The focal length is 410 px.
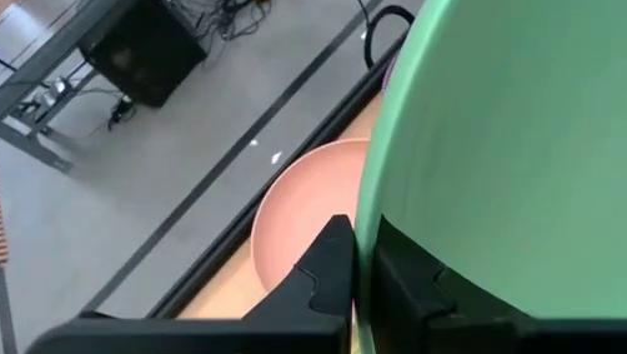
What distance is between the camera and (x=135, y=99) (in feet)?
8.333

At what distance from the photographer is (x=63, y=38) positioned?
231.6cm

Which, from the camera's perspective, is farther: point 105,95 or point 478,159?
point 105,95

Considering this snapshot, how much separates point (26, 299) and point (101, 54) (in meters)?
1.377

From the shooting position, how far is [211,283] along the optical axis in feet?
1.468

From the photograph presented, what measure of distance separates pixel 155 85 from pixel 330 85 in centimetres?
121.1

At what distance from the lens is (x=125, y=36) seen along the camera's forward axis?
2295 millimetres

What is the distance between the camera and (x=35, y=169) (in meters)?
2.836

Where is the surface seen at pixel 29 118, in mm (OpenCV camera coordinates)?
(-1934, -400, 2720)

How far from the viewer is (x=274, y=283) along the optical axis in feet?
1.355

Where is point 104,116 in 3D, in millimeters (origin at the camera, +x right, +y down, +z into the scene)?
(-1485, -426, 2849)

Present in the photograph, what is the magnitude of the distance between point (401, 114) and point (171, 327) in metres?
0.060

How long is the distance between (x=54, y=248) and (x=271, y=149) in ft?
4.543

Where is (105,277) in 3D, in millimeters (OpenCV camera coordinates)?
(-998, 479, 1943)

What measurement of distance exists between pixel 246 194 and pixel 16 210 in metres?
1.823

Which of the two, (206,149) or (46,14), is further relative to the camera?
(46,14)

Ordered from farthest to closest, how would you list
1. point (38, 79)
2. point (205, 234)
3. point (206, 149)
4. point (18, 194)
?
point (18, 194) > point (38, 79) > point (206, 149) > point (205, 234)

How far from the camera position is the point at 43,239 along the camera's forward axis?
234.9 centimetres

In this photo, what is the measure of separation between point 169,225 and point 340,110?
168.7 cm

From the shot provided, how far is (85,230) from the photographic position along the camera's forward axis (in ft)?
7.280

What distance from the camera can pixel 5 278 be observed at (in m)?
2.287

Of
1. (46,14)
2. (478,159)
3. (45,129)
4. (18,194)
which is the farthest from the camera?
(46,14)

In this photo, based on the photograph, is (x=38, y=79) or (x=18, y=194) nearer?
(x=38, y=79)
